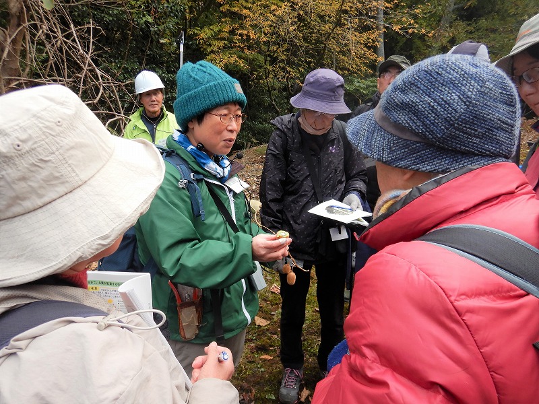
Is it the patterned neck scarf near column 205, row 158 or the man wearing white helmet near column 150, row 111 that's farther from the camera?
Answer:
The man wearing white helmet.
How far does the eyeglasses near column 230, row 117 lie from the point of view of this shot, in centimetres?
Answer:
157 centimeters.
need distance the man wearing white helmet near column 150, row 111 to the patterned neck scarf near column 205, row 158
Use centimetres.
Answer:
220 centimeters.
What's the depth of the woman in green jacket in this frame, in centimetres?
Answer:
147 centimeters.
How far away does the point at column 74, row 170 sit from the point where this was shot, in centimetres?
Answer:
92 centimeters.
